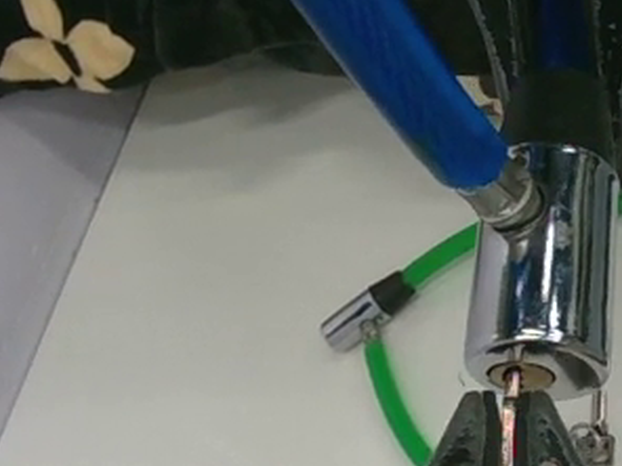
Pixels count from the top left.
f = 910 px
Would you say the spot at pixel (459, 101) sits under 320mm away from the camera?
yes
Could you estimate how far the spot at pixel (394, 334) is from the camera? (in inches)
The depth is 21in.
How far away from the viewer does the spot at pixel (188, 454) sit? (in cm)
It's roughly 59cm from the lens.
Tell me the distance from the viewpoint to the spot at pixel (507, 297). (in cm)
About 14cm.
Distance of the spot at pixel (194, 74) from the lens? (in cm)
Roughly 82cm from the viewpoint.
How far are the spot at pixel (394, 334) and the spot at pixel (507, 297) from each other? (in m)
Looks like 0.39m.
